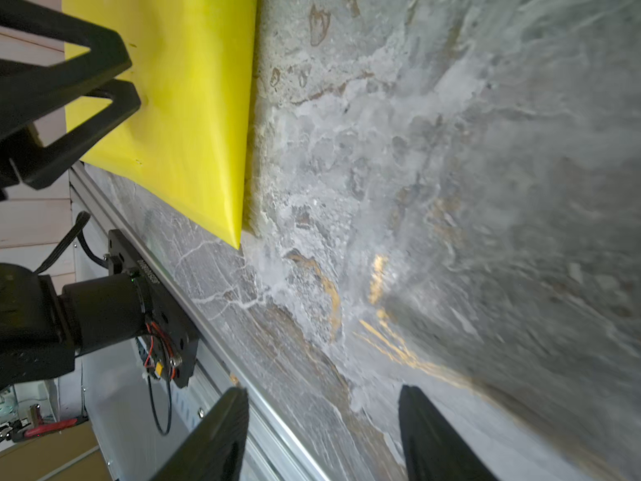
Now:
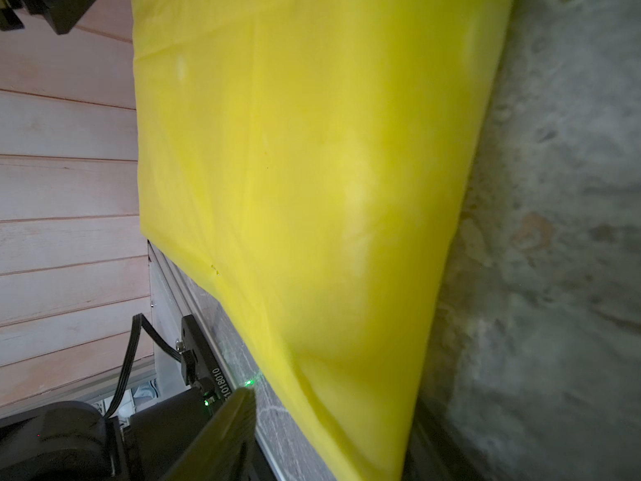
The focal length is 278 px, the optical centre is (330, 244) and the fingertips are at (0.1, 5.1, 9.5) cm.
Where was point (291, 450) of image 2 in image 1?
[195, 279]
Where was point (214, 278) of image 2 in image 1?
[139, 168]
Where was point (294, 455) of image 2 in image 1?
[196, 281]
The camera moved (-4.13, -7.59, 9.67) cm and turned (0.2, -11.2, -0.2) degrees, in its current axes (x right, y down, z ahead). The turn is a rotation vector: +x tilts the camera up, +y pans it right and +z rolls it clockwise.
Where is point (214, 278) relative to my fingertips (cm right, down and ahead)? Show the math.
Same point in image 1: (139, 168)
Lens distortion: small, but non-square pixels can throw off triangulation
Depth by eye ≈ 15.5 cm
Right of the camera = (x - centre x) · depth / focal length = (214 - 330) · 15.5 / 278 = -6.5 cm
Down from the camera = (y - centre y) · depth / focal length = (278 - 244) · 15.5 / 278 = 1.9 cm
From the fingertips = (right, down, depth) - fingertips = (-6.5, 1.9, 15.5) - (0.1, 5.1, 9.5) = (-6.6, -3.2, 6.0) cm
Would closing now pinch that exact spot? no
